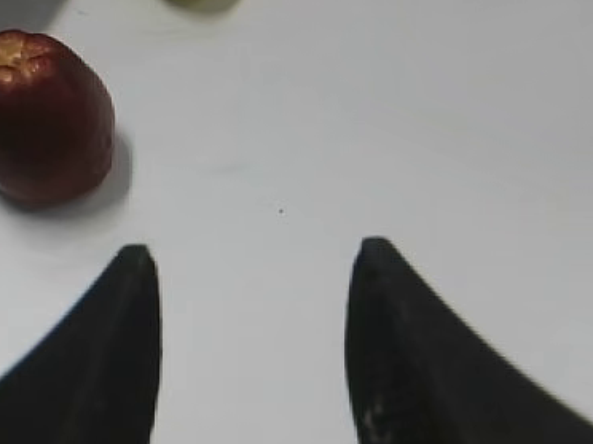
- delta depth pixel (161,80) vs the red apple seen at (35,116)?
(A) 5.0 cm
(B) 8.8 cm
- B
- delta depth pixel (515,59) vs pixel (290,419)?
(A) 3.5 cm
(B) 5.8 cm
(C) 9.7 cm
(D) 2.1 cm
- C
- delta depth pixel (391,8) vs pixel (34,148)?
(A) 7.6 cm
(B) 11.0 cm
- B
